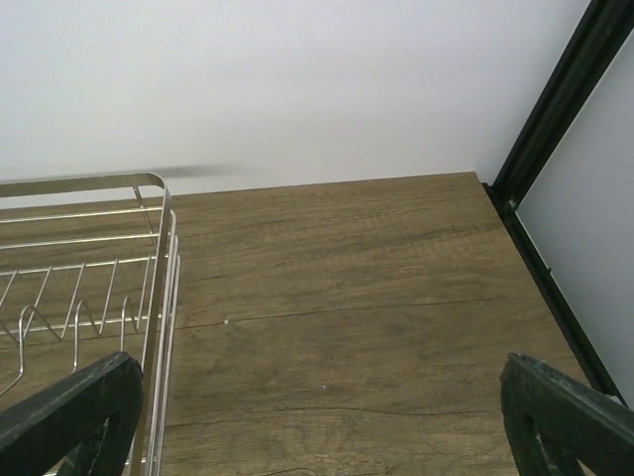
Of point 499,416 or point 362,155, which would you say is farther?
point 362,155

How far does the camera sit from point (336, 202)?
1.443 feet

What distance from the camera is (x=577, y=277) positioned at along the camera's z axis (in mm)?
404

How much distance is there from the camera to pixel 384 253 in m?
0.397

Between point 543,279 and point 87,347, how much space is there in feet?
1.557

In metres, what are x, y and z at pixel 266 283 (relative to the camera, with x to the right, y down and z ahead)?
(-0.046, 0.044, 0.373)

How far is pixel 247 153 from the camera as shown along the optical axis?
414 millimetres

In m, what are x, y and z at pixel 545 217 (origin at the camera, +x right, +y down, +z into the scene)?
(0.269, -0.024, 0.448)

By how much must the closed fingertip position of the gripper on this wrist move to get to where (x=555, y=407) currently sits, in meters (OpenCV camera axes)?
(0.044, -0.002, -0.022)

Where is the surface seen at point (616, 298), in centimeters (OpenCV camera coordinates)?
(28.2, 5.7, 35.8)

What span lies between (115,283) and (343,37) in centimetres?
30.9

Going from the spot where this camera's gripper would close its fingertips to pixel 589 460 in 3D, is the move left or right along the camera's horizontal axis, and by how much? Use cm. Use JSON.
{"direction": "right", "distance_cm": 4.5}

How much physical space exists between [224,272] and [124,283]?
9.6cm

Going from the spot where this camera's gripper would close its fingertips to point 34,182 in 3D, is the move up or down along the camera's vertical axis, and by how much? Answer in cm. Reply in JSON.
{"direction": "up", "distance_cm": 7.7}

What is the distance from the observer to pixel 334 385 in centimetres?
31.4

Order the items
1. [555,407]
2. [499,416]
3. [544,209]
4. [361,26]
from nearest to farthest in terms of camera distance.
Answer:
1. [555,407]
2. [499,416]
3. [361,26]
4. [544,209]

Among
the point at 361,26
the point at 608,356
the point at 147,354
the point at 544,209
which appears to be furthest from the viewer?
the point at 544,209

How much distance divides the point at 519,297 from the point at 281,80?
302 mm

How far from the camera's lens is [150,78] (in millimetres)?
337

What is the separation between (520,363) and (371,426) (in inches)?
9.42

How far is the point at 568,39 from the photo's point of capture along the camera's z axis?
35.4 centimetres

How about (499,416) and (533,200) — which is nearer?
(499,416)

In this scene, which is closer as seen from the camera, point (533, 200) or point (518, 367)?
point (518, 367)

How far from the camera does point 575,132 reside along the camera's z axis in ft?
1.285

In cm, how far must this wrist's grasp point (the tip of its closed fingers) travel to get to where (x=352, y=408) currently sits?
23.3

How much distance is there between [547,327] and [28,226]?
533mm

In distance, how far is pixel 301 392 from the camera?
310mm
